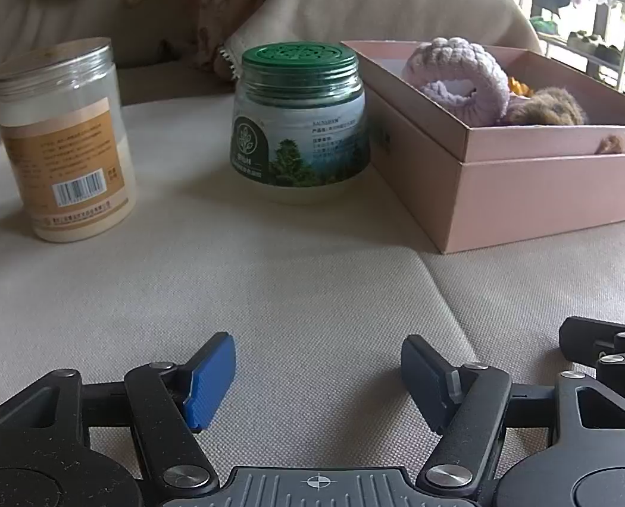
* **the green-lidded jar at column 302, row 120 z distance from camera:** 21.7 cm.
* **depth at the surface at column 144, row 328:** 17.6 cm.
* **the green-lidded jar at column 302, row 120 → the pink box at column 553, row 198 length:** 14.0 cm.
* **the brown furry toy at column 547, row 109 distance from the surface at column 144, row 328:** 23.9 cm.
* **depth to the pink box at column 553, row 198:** 21.2 cm.
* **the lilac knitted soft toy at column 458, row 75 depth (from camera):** 27.2 cm.
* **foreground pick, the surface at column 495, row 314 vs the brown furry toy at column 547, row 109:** The surface at column 495, row 314.
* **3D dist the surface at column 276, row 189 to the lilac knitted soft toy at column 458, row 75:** 14.9 cm.
